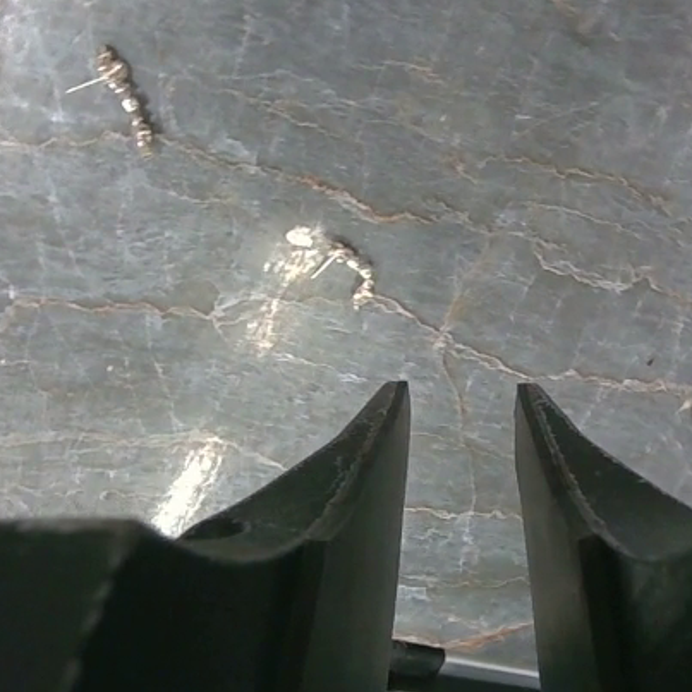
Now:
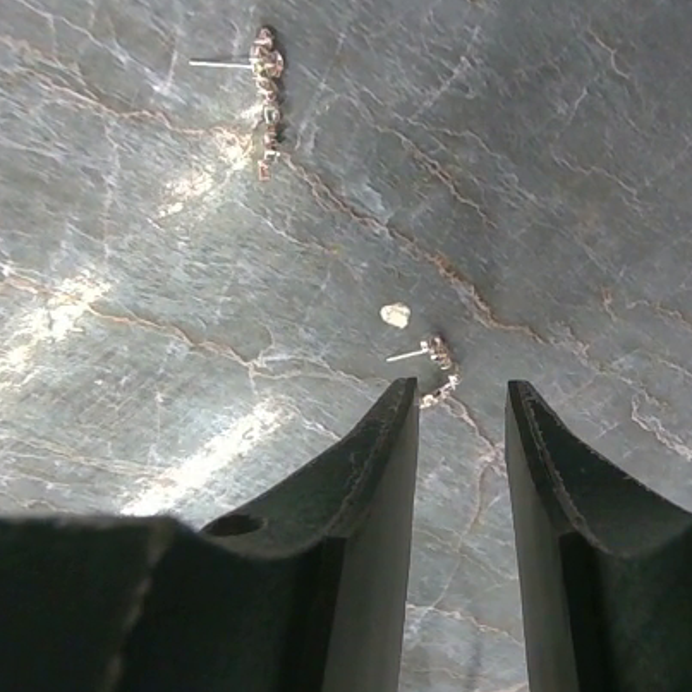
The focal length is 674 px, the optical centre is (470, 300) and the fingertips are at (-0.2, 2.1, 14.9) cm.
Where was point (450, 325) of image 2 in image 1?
[346, 231]
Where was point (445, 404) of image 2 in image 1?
[377, 303]
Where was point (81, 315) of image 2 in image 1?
[75, 314]
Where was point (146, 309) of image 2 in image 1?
[118, 294]
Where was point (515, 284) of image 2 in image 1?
[378, 178]
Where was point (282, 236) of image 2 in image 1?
[187, 200]
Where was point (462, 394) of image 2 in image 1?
[387, 289]
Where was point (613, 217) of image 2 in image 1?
[424, 95]
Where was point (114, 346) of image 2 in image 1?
[108, 333]
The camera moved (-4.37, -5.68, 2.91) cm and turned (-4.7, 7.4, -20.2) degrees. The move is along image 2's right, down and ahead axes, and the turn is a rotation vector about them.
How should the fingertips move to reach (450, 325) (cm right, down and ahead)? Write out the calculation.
In image 1: (346, 231)
Lens distortion: small
Corrected for the turn = (346, 231) rotated by (4.7, -7.4, 20.2) degrees = (296, 116)
Parallax in y = 116 - 325 = -209 px
Pixels from centre = 116 - 300 = -184 px
Depth = (focal length · move down - pixels from centre · move ahead) / parallax = (674 · (-5.68) - (-184) · 2.91) / (-209) = (-3828.32 - (-535.44)) / (-209) = -3292.88 / (-209) = 15.8 cm
Right of the camera = (x - centre x) · depth / focal length = (450 - 470) · 15.8 / 674 = -0.5 cm
Down from the camera = (y - centre y) · depth / focal length = (325 - 300) · 15.8 / 674 = 0.6 cm
From the fingertips = (right, down, depth) - fingertips = (-0.5, 0.6, 15.8) - (-0.2, 2.1, 14.9) = (-0.3, -1.5, 0.9) cm
Between the fingers? no
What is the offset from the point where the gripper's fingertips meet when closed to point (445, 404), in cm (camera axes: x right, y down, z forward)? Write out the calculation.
In image 1: (377, 303)
Lens distortion: small
Corrected for the turn = (377, 303) rotated by (4.7, -7.4, 20.2) degrees = (302, 199)
Parallax in y = 199 - 404 = -205 px
Pixels from centre = 199 - 300 = -101 px
Depth = (focal length · move down - pixels from centre · move ahead) / parallax = (674 · (-5.68) - (-101) · 2.91) / (-205) = (-3828.32 - (-293.91)) / (-205) = -3534.41 / (-205) = 17.2 cm
Right of the camera = (x - centre x) · depth / focal length = (445 - 470) · 17.2 / 674 = -0.6 cm
Down from the camera = (y - centre y) · depth / focal length = (404 - 300) · 17.2 / 674 = 2.7 cm
From the fingertips = (right, down, depth) - fingertips = (-0.6, 2.7, 17.2) - (-0.2, 2.1, 14.9) = (-0.4, 0.6, 2.3) cm
Between the fingers? no
